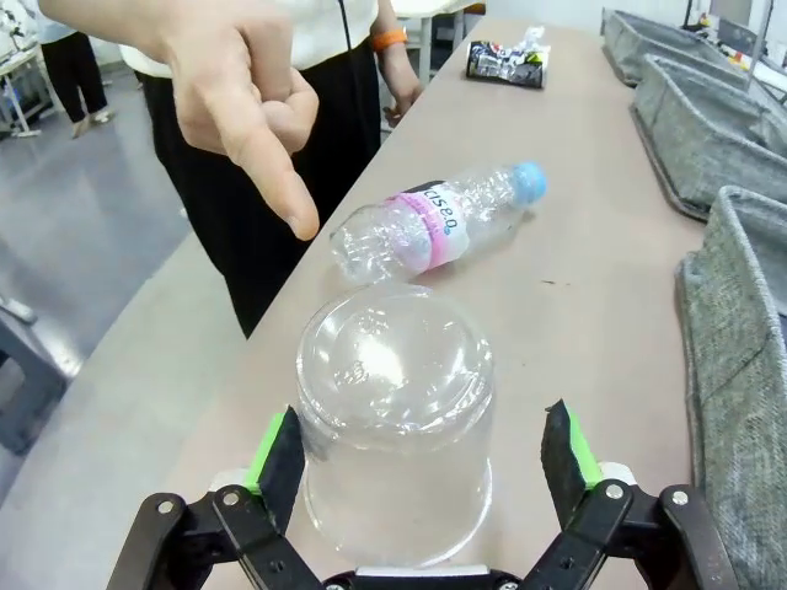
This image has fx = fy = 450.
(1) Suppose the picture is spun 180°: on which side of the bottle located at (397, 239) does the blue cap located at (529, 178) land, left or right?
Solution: Left
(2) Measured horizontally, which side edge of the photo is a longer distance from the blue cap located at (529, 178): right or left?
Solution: Left
